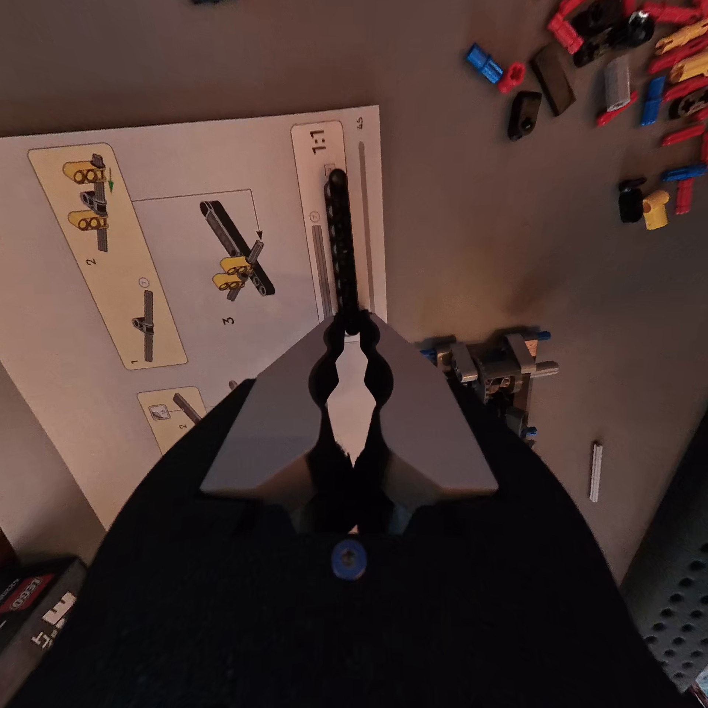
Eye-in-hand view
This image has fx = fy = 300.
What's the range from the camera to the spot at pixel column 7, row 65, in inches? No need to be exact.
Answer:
About 4 inches.
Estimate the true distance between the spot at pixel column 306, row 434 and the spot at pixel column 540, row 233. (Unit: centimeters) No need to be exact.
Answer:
About 15 centimeters.
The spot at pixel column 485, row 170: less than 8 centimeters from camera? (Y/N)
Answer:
N.
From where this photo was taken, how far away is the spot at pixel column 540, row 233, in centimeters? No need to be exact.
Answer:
About 15 centimeters.
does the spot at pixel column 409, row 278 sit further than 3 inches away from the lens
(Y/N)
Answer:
Y.
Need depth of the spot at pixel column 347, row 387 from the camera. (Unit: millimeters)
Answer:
About 169 millimeters.
